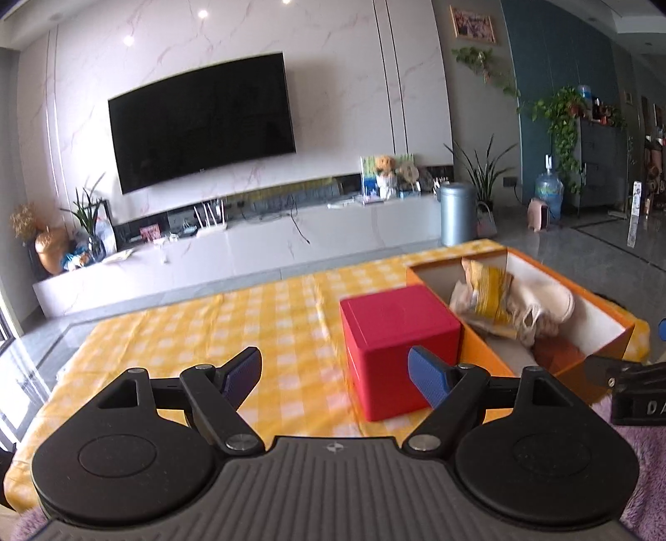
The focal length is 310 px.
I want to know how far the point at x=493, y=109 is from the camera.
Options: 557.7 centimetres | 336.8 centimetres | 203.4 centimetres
203.4 centimetres
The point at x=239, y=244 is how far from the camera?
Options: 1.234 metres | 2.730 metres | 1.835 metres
1.835 metres
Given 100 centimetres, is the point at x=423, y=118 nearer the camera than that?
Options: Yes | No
No
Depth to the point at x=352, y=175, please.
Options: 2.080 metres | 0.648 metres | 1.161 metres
2.080 metres
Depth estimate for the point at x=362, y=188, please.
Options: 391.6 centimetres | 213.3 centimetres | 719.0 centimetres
213.3 centimetres
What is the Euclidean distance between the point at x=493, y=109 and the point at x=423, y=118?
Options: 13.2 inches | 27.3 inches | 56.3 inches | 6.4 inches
27.3 inches
